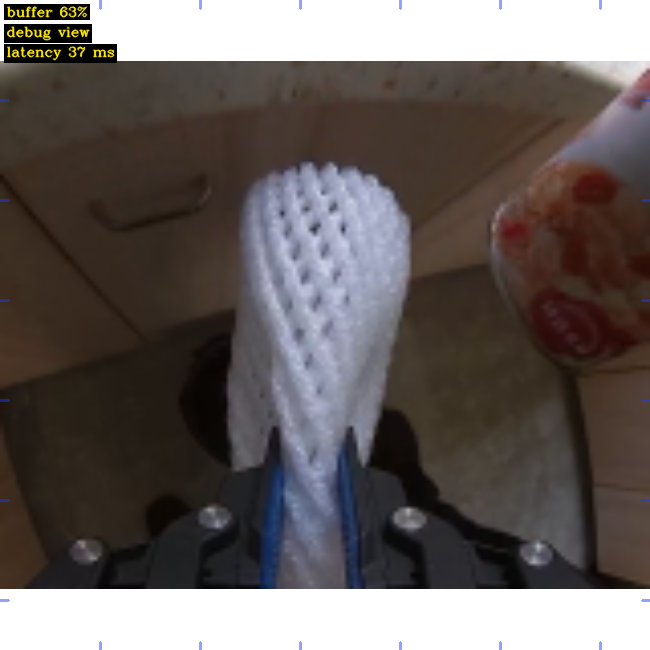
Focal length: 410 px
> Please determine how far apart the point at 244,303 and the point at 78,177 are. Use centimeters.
12 centimeters.
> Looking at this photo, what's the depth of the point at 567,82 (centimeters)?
15 centimeters.
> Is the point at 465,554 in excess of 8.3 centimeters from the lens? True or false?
False.
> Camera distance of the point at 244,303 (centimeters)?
12 centimeters.
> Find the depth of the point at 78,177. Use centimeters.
16 centimeters.
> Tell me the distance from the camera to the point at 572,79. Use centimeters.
15 centimeters.
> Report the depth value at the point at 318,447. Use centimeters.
10 centimeters.
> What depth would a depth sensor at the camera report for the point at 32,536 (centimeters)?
58 centimeters.
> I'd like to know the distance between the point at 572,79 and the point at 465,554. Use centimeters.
21 centimeters.
